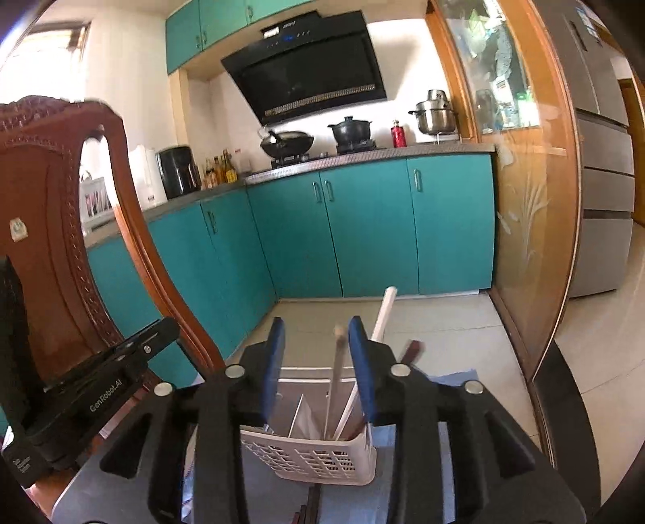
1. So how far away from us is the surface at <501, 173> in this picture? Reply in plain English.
Seen from the camera, the surface at <501, 173> lies at a depth of 864 millimeters.
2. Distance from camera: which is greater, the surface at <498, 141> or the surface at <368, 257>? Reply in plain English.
Comparing how far the surface at <498, 141> and the surface at <368, 257> are from the camera, the farther is the surface at <368, 257>.
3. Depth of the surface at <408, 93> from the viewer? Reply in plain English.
The surface at <408, 93> sits 1260 millimeters from the camera.
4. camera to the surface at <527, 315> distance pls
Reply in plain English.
The distance from the camera to the surface at <527, 315> comes out to 696 millimeters.
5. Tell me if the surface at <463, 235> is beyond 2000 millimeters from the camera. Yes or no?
no
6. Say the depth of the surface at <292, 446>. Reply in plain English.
The estimated depth of the surface at <292, 446> from the camera is 179 millimeters.
